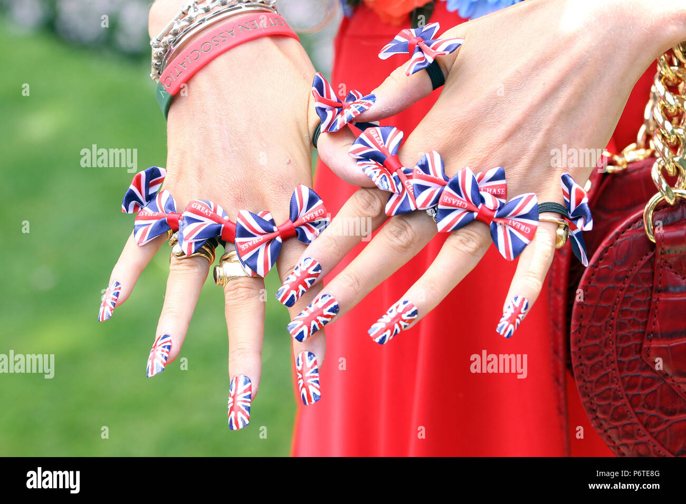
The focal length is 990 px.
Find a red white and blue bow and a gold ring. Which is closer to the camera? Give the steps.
Red white and blue bow: at (488, 212), depth ≈ 41.8 cm
Gold ring: at (201, 252), depth ≈ 46.2 cm
Compare the depths: 41.8 < 46.2
Closer to the camera: red white and blue bow
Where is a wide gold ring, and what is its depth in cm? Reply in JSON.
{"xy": [230, 269], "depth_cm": 46.1}
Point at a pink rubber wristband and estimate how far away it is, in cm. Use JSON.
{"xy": [221, 46], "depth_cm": 47.1}
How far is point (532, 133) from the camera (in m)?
0.426
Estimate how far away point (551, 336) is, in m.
0.481
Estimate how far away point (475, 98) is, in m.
0.429
